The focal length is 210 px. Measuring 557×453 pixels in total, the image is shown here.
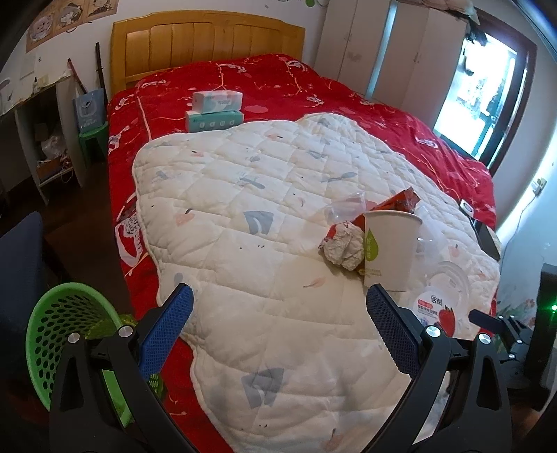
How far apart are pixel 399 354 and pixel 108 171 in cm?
72.0

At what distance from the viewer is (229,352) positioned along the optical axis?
0.167 meters

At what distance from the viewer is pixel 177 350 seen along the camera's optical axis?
0.203 meters

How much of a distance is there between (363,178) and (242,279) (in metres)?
0.351

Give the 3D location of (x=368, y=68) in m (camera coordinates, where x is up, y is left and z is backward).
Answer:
(1.490, -0.838, -1.509)

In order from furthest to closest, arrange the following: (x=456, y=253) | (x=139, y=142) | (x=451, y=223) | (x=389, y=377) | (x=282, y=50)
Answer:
1. (x=282, y=50)
2. (x=139, y=142)
3. (x=451, y=223)
4. (x=456, y=253)
5. (x=389, y=377)

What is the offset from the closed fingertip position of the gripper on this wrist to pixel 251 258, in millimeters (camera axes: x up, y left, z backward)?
(-2, 31, -102)

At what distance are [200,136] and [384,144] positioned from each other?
606mm

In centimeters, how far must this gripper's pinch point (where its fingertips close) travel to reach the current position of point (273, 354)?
9.1

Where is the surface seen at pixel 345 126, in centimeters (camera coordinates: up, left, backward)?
(35.4, -23.5, -69.1)

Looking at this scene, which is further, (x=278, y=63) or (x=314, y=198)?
(x=278, y=63)

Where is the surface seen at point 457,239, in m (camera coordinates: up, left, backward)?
(-0.028, -0.356, -0.321)

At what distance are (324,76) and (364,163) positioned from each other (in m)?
2.009

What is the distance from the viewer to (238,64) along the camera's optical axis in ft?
4.005

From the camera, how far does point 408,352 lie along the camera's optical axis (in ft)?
0.201

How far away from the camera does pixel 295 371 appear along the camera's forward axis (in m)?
0.162

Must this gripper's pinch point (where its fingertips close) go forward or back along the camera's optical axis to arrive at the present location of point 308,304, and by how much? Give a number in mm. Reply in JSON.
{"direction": "forward", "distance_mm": 76}

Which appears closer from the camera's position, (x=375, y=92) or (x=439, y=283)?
(x=439, y=283)

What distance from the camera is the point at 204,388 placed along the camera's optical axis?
5.99 inches

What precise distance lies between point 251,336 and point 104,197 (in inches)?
50.78

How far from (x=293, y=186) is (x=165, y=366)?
0.341m

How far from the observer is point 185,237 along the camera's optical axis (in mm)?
241

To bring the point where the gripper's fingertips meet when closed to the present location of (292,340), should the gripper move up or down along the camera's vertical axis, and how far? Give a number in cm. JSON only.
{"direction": "down", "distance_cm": 7.2}

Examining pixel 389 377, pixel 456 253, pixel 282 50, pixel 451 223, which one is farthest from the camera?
pixel 282 50

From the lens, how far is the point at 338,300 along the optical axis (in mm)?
215

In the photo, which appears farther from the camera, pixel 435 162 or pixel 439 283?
pixel 435 162

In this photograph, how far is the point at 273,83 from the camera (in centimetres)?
120.6
